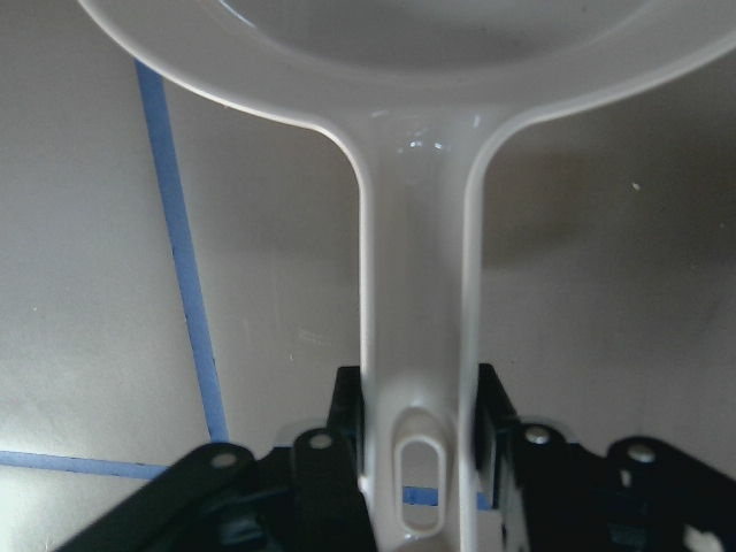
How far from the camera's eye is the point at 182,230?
8.64 inches

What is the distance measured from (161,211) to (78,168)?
0.122 ft

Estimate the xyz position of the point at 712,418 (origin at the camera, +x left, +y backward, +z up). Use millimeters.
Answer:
(-133, -213, -57)

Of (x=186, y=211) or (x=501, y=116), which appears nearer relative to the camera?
(x=501, y=116)

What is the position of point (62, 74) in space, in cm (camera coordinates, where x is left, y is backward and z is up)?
(12.0, -20.4, 7.6)

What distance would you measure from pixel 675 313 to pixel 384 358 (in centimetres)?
11.6

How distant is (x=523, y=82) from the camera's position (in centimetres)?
17.0

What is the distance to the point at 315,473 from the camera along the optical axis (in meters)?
0.10

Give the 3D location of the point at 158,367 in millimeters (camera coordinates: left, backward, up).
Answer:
(100, -245, -43)

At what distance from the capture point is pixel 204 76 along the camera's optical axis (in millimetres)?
185

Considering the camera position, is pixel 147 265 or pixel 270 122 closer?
pixel 270 122

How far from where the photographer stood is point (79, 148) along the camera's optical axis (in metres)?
0.21

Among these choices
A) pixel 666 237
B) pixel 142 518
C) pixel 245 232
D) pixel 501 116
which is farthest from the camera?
pixel 245 232

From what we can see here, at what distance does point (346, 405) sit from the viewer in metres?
0.14

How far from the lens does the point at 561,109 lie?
167 mm

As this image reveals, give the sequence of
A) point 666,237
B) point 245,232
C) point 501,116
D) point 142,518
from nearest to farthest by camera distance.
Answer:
point 142,518, point 501,116, point 666,237, point 245,232

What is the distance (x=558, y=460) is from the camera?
10.5cm

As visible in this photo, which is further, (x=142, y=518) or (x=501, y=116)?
(x=501, y=116)

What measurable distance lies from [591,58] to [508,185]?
48 millimetres

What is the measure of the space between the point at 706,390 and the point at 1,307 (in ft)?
1.00

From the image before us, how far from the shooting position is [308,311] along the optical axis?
223 millimetres

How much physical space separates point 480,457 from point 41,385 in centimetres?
22.3

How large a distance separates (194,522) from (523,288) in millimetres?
148
